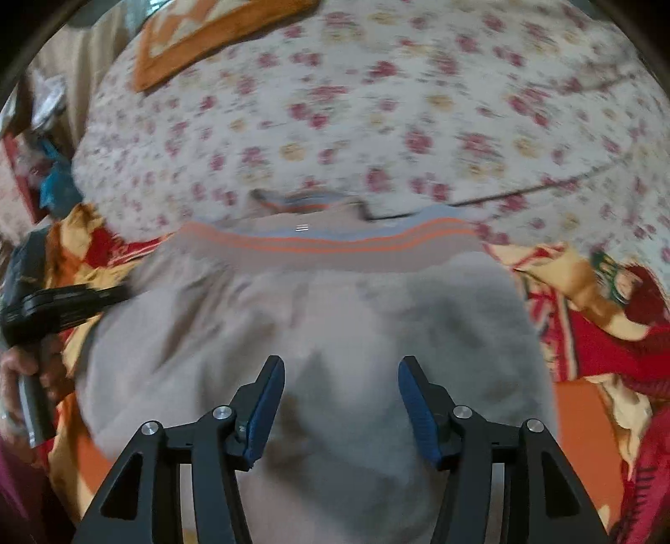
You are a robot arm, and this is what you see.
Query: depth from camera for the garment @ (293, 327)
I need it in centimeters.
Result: 16.2
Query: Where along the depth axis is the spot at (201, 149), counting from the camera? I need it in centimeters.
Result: 29.7
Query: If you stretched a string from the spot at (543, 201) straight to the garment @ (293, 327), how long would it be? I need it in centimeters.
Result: 27.8
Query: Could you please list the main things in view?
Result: Gripper jaws, grey garment, floral fabric, colourful cloths, a hand, a black handheld device
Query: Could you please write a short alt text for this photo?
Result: A grey garment with a striped waistband lies in front of black gripper jaws, with floral and colourful fabrics around it.
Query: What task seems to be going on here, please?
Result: Someone seems to be handling a grey garment with grippers, perhaps to fold it or lay it out.
